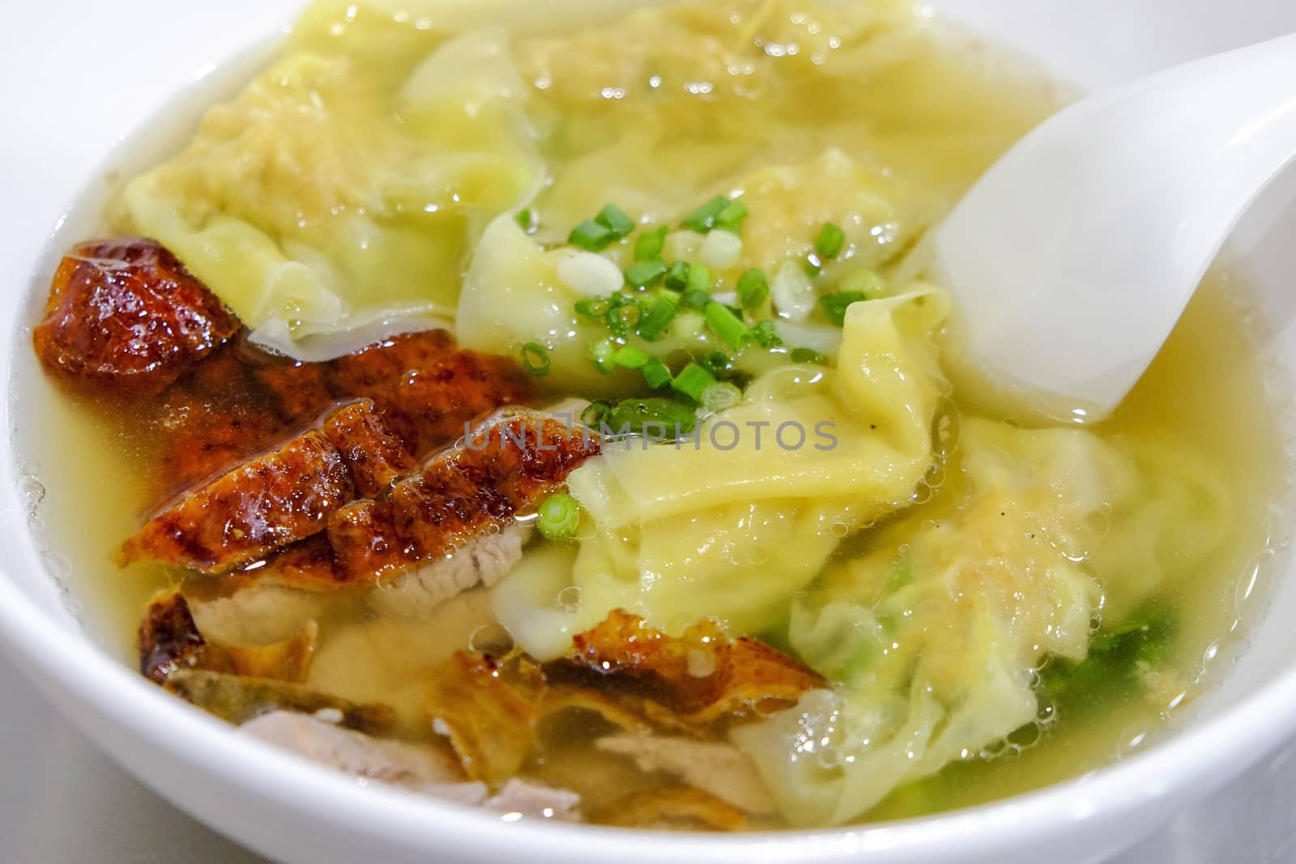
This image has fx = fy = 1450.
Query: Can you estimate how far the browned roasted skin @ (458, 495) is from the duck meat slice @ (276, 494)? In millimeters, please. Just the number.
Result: 23
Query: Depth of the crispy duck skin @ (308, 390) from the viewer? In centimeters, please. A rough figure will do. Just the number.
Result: 20
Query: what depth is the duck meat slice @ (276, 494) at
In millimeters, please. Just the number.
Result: 185
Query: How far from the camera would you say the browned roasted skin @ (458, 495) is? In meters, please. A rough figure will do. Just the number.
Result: 0.19
